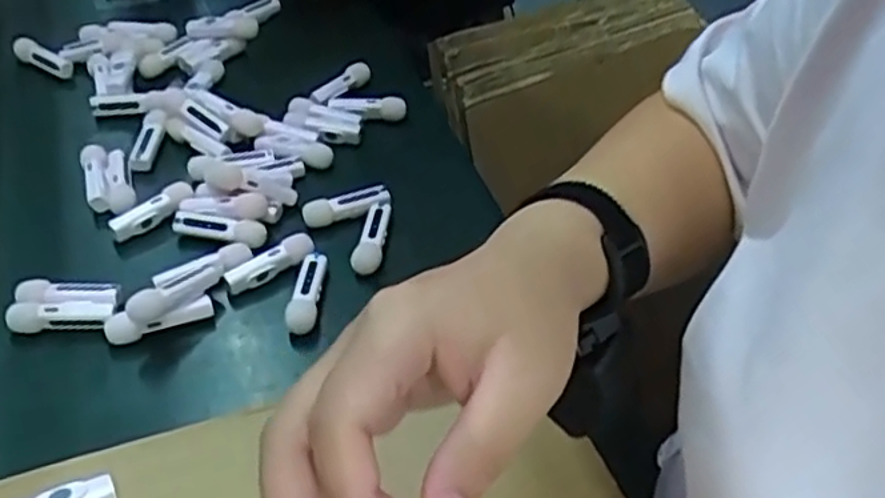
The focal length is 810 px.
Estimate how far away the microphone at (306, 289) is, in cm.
54.2
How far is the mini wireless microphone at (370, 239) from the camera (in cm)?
57.9
